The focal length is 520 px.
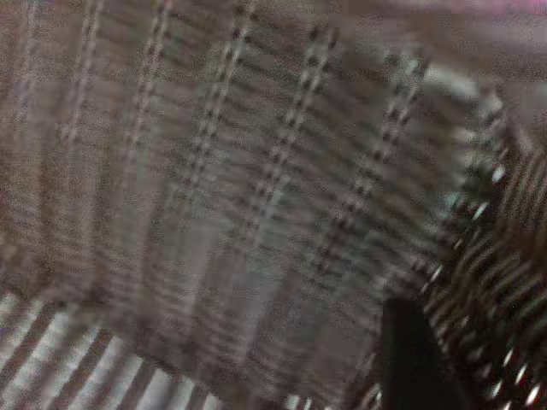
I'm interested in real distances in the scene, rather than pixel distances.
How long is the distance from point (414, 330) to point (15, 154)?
162mm

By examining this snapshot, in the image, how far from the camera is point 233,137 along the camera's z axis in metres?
0.162

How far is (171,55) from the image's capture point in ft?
0.526

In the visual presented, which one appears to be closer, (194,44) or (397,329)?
(397,329)

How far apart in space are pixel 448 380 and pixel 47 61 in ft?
0.552

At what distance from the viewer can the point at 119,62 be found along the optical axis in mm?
172

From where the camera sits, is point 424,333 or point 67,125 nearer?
point 424,333

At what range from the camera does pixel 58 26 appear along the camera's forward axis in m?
0.182

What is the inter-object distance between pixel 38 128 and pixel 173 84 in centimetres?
6.0

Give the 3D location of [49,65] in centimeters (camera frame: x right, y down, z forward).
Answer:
(-7.8, -5.2, 18.8)

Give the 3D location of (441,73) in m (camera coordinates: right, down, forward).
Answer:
(0.046, -0.036, 0.139)

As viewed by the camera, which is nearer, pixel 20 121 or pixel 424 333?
pixel 424 333

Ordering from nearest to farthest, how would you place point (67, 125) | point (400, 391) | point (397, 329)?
point (400, 391) → point (397, 329) → point (67, 125)

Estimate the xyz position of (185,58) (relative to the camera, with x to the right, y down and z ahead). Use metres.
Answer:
(-0.025, -0.046, 0.159)

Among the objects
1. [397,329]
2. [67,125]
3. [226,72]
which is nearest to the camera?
[397,329]

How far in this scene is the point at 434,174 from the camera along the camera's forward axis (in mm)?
148

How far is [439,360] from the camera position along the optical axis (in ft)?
0.321

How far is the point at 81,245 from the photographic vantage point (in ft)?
0.635

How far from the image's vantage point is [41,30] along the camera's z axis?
18.4cm

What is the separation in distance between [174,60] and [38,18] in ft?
0.197

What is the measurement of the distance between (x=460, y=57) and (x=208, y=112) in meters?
0.073

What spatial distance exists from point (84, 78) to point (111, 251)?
0.202ft

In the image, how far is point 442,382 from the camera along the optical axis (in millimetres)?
90
